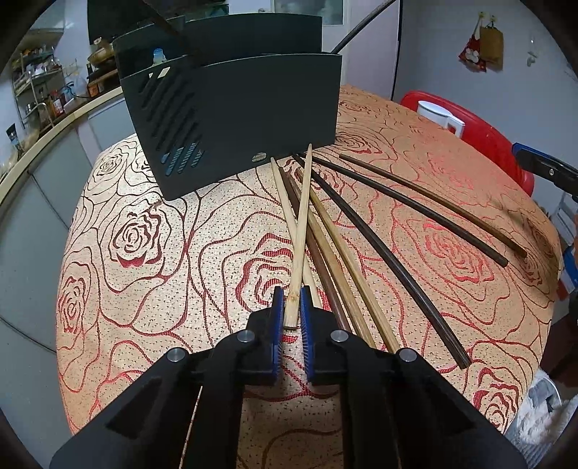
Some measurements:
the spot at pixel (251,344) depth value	0.08 m
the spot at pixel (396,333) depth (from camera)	0.11 m
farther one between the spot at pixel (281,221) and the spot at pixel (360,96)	The spot at pixel (360,96)
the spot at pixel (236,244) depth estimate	0.16 m
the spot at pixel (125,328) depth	0.11 m
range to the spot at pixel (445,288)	0.13 m
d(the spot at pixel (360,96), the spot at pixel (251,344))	0.55 m
